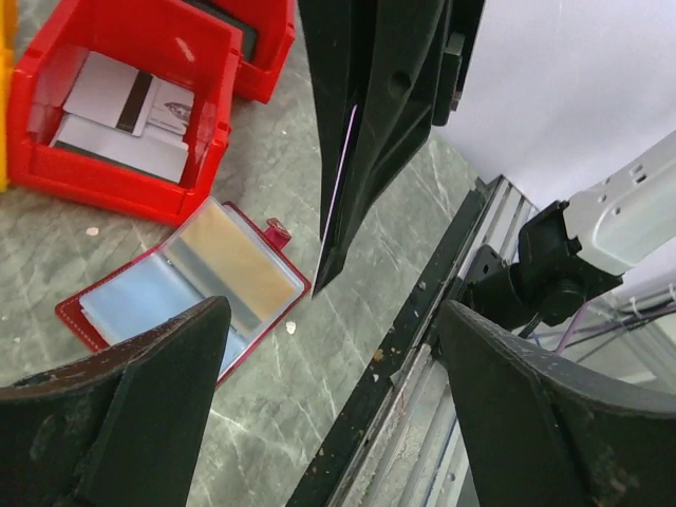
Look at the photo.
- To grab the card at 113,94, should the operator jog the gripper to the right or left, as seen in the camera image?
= left
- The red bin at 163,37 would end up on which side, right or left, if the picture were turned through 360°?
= left
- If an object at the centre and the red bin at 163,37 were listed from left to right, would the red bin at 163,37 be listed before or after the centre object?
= before
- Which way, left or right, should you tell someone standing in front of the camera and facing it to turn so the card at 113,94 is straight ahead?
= right
